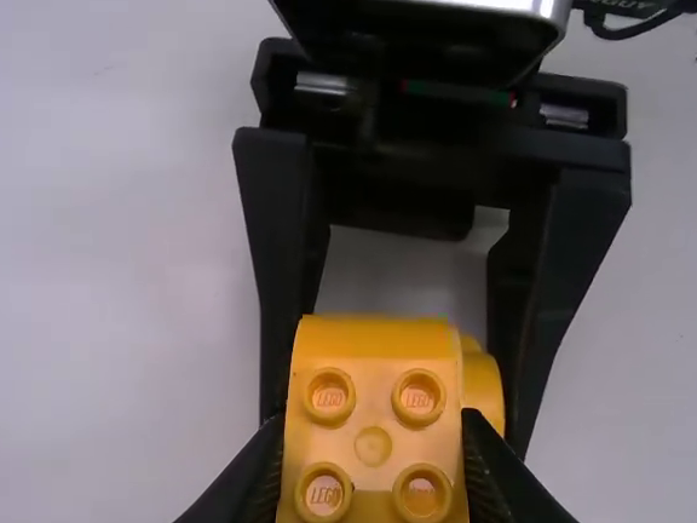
Tell me how far into the scene the spot at <185, 258> sits, measured from the camera. Roughly is fine. Tell me briefly.
Answer:
7 inches.
Figure out whether the spot at <252, 511> or the spot at <530, 97> is nearer the camera. Answer in a sentence.
Answer:
The spot at <252, 511> is in front.
For this image, determine the depth of the spot at <289, 205>. Roughly is fine. Tell me briefly.
Answer:
Around 5 inches.
How far is the spot at <530, 97> located from the spot at <289, 205>? Roughly is fine. Tell me briefly.
Answer:
~3 inches
Distance of the spot at <314, 395> from the lens? Roughly is fine. Tell me briefly.
Answer:
3 inches, roughly.
Estimate the distance from the camera to the spot at <176, 3>. Roughly is fine. Tell me briefly.
Answer:
Close to 12 inches.
